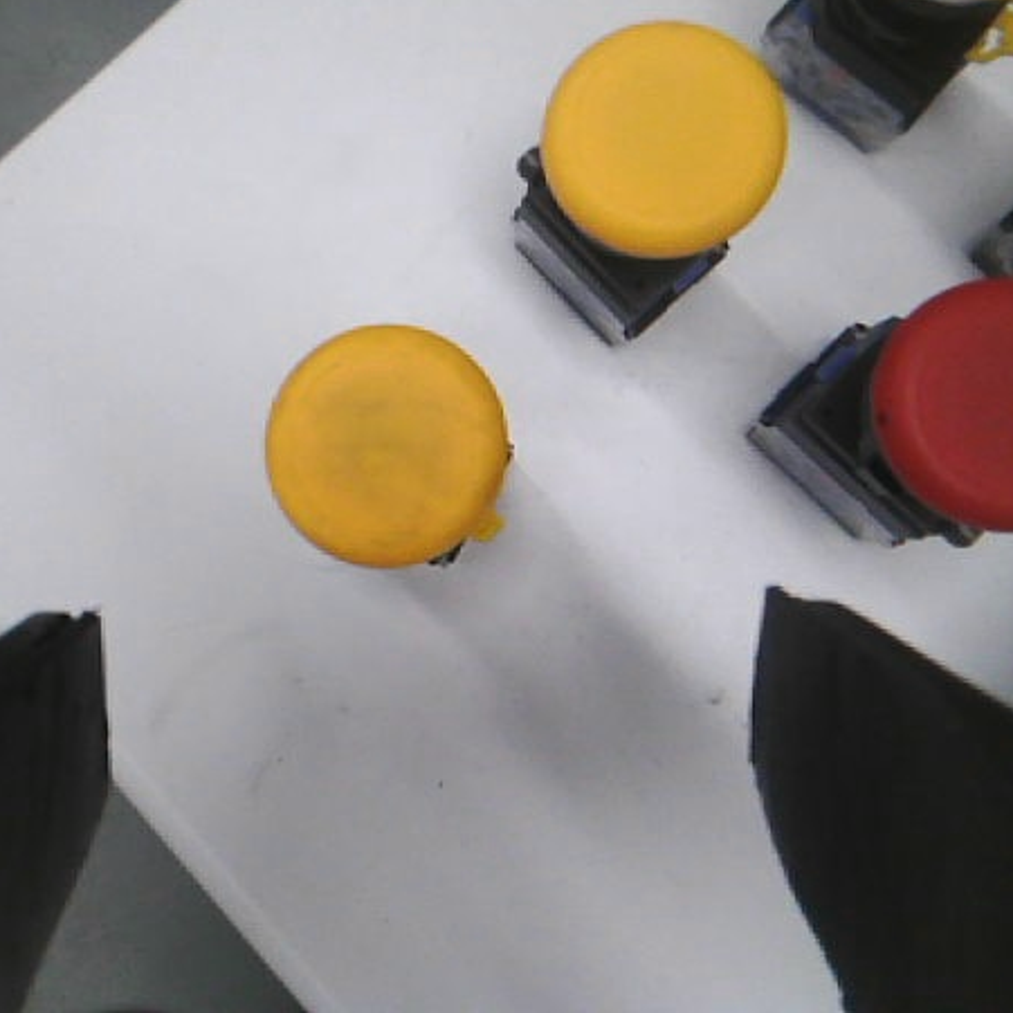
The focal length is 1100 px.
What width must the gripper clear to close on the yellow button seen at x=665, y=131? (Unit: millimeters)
37 millimeters

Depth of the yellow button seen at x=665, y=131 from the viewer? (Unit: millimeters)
172 millimeters

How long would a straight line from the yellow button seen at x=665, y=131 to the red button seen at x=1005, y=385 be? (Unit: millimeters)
64 millimeters

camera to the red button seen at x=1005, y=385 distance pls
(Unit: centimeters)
17 centimeters

